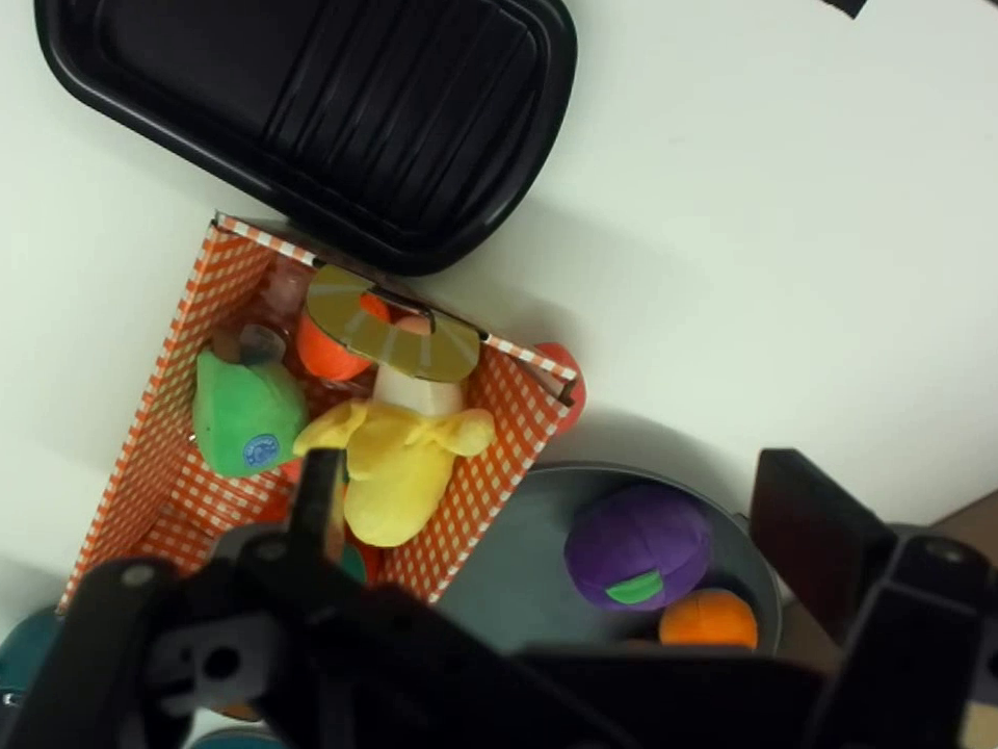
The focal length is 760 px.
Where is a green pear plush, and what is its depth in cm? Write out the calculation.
Position in the image: (248, 409)
Endpoints: (192, 410), (306, 420)
Apparent size = sqrt((306 - 192)**2 + (420 - 410)**2) = 114 px
Real size ~ 5.8 cm
Distance from the camera = focal length * real size / apparent size = 760 * 5.8 / 114 = 38.7 cm
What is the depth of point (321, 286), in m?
0.319
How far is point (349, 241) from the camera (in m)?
0.397
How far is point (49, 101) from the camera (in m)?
0.409
